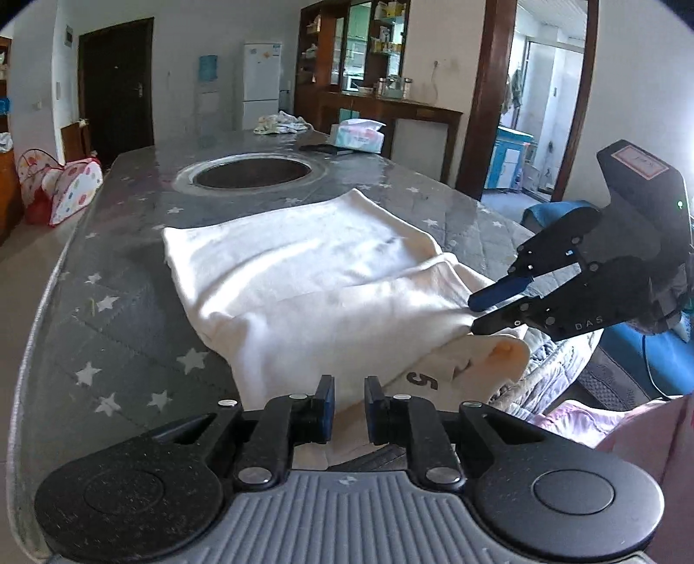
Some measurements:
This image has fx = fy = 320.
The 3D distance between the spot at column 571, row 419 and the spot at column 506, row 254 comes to 23.0cm.
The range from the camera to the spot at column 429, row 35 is 185.8cm.
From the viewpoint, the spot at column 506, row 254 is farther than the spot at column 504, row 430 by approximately 31.3cm.
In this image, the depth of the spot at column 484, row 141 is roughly 206.5cm.
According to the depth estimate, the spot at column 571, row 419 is 24.5cm from the camera.
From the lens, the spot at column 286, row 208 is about 40.7cm away.
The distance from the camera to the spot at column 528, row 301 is 20.9cm.
